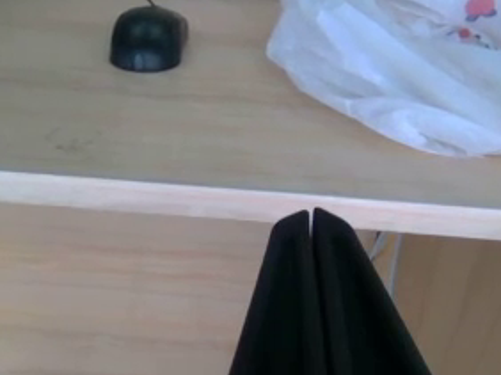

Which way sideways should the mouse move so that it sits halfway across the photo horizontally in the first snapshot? Right
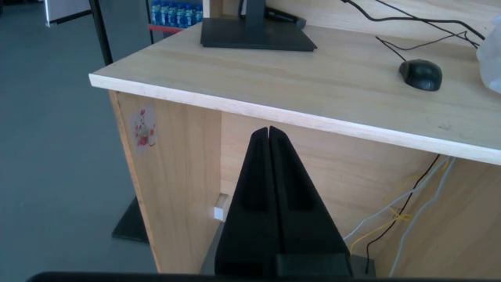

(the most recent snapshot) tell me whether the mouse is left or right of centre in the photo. Right
